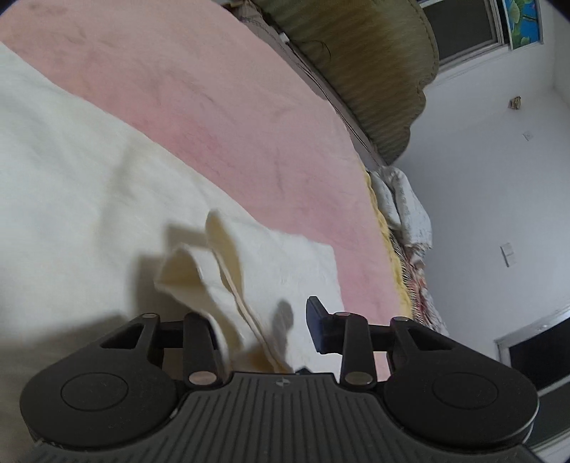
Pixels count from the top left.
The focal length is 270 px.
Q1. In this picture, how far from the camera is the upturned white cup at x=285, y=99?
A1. can't see any upturned white cup

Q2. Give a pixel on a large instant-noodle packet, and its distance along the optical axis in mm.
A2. large instant-noodle packet not visible

Q3. Along the viewing direction, how far away is the cream-white pants at x=71, y=199?
A3. 96 millimetres

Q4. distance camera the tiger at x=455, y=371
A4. not visible

Q5. Find a pink bedspread. Give the pixel, then the depth in mm.
A5. x=221, y=107, 246 millimetres

